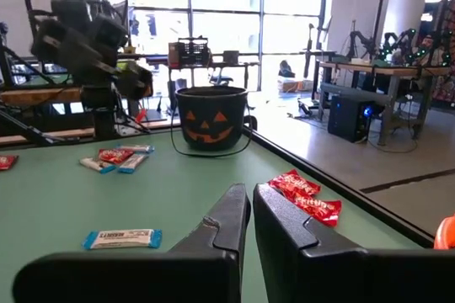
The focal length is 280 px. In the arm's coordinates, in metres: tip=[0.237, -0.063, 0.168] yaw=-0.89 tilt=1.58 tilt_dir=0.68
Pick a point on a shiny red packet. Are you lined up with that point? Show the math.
Shiny red packet: pixel (288, 182)
Going straight down, the gripper lands: below the picture
Offset right in the picture ~ 0.088 m
Offset up in the picture ~ 0.309 m
Picture right, in the arm's axes = (cos(yaw), sin(yaw)) = (cos(-0.89), sin(-0.89)) = (0.629, -0.777)
Picture up, in the arm's axes = (-sin(yaw), cos(yaw)) = (0.777, 0.629)
Move = offset right * picture right + offset up * picture up = 0.088 * (0.629, -0.777) + 0.309 * (0.777, 0.629) = (0.295, 0.126) m
Target = tip + move = (0.237, -0.063) + (0.295, 0.126) = (0.532, 0.063) m
Distance to move = sqrt(0.295**2 + 0.126**2) = 0.321 m
Lined up (within 0.02 m)? 0.321 >= 0.02, so no
